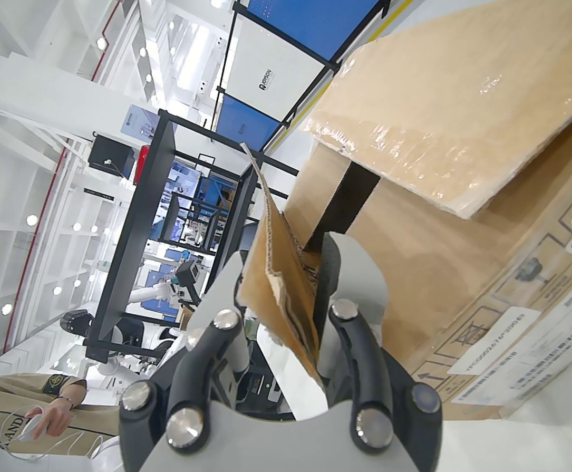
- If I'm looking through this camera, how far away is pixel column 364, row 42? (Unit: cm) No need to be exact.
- Pixel column 364, row 42 sits 220 centimeters from the camera.
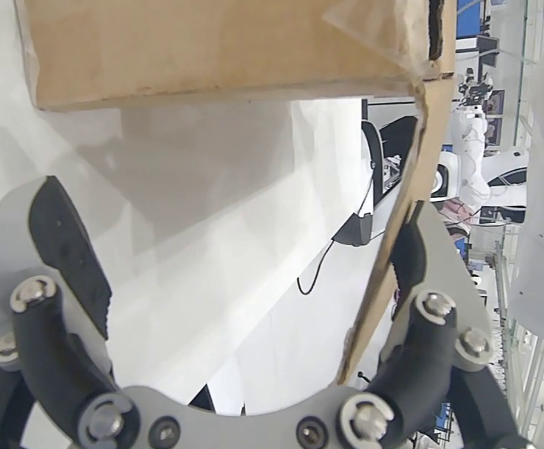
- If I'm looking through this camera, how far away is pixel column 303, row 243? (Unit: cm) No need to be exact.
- Pixel column 303, row 243 sits 48 centimeters from the camera.
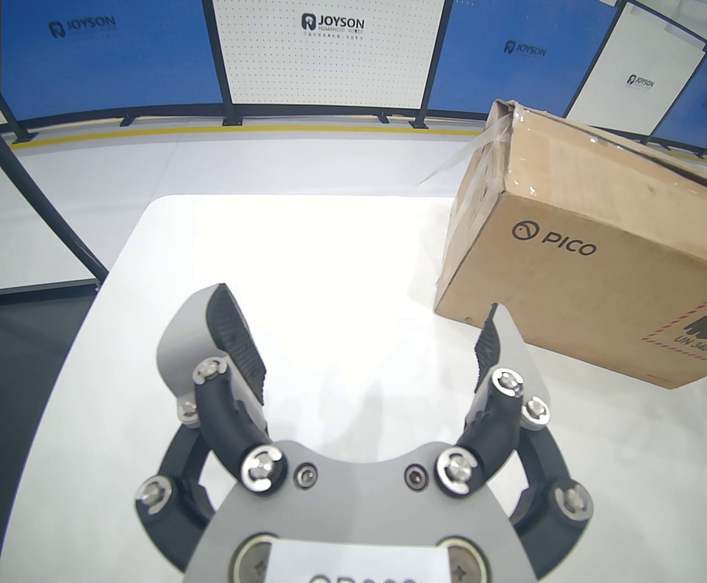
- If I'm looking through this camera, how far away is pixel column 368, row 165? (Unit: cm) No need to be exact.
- Pixel column 368, row 165 sits 170 centimeters from the camera.
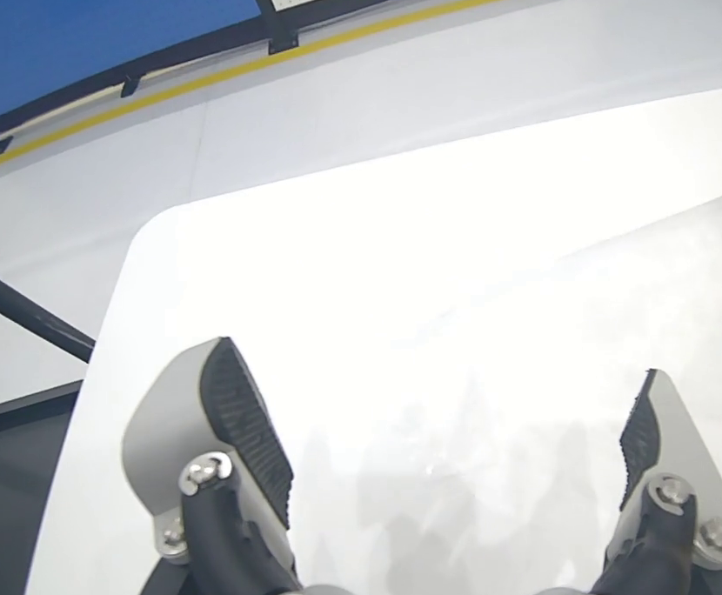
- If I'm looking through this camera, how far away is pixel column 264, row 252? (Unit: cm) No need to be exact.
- Pixel column 264, row 252 sits 28 centimeters from the camera.
